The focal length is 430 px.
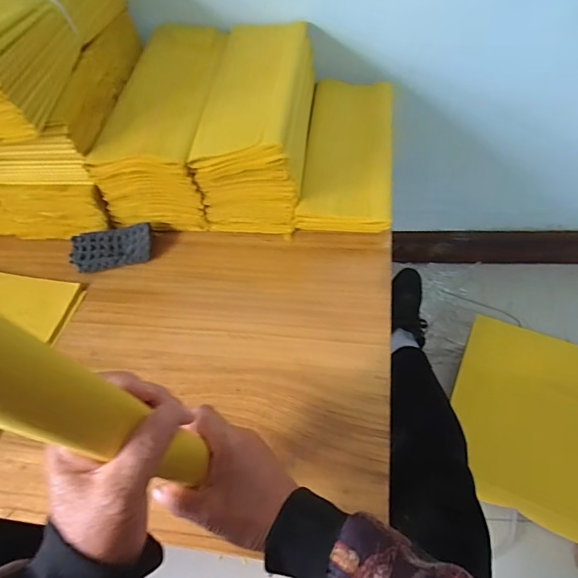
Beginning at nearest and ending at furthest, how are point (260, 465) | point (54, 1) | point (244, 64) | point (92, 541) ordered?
point (92, 541)
point (260, 465)
point (54, 1)
point (244, 64)

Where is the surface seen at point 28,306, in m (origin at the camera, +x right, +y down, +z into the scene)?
(-0.316, 0.021, 0.517)

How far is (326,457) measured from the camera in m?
0.409

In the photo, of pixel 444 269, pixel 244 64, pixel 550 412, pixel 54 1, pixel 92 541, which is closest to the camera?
pixel 92 541

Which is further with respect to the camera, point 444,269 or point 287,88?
point 444,269

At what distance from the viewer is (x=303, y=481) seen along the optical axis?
39.8 centimetres

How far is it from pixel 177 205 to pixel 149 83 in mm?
195

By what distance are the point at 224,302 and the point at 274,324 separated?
0.235 ft

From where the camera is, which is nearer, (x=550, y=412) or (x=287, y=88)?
(x=287, y=88)

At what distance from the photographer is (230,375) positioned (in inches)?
18.60

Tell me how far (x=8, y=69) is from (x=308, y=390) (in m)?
0.450

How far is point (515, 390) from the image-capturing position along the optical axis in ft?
2.649

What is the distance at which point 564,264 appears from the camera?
1.070m

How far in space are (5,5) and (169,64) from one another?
213 mm

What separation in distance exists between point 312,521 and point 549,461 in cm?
63.6

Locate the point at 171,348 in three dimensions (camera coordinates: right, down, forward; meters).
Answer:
(-0.137, 0.069, 0.497)

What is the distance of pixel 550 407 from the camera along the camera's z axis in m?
0.770

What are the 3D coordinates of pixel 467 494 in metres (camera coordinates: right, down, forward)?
(0.237, 0.273, 0.567)

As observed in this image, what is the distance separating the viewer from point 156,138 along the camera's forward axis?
20.65 inches

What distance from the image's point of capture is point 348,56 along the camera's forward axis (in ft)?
2.382

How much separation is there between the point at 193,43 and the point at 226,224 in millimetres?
303

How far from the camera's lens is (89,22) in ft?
1.821
